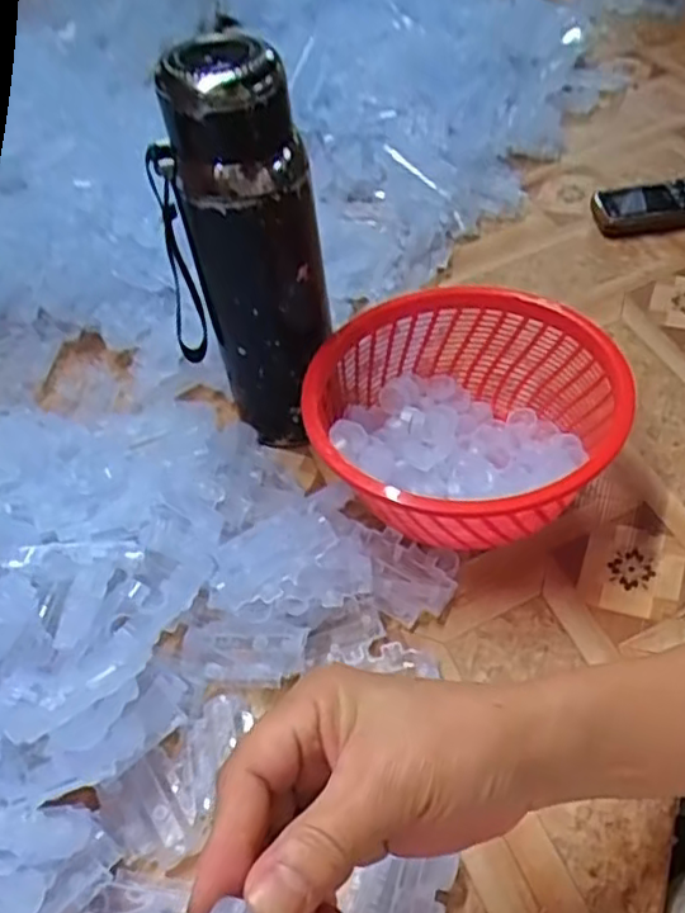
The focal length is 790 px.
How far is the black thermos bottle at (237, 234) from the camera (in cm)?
45.6
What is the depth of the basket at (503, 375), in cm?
47.9
